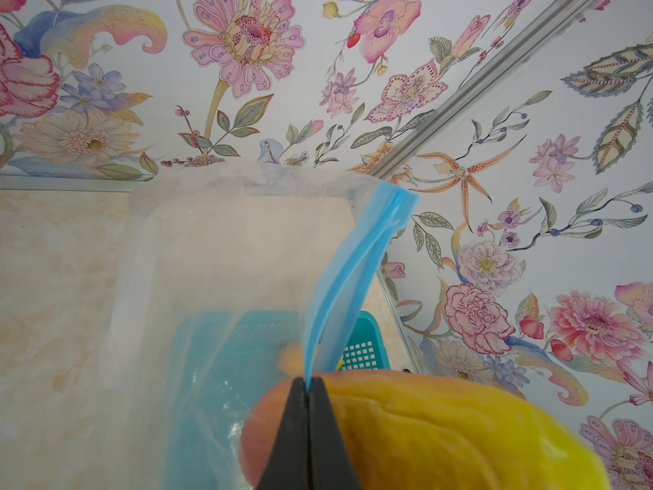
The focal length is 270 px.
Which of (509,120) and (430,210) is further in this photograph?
(430,210)

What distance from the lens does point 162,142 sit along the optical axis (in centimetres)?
42.4

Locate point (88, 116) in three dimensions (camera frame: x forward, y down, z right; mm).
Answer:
(340, -159, -316)

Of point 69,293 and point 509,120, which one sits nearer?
point 69,293

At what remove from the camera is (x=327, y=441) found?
6.8 centimetres

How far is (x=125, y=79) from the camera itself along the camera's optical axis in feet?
1.041

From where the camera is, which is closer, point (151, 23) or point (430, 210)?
point (151, 23)

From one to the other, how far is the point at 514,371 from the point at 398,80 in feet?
1.989

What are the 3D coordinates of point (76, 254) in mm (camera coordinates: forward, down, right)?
(369, 13, -357)

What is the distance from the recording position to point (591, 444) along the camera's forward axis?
21.02 inches

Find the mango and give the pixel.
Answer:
(451,433)

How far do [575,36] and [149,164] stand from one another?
0.769m

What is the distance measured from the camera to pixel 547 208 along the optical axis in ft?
1.803

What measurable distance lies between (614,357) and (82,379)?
81.1cm

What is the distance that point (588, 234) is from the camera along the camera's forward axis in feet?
1.682

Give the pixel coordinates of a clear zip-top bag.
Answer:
[238, 255]

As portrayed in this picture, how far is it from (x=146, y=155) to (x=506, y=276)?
728 millimetres

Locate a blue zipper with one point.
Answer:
(358, 272)

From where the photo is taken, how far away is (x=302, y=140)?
56.1cm

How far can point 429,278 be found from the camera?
0.733 m
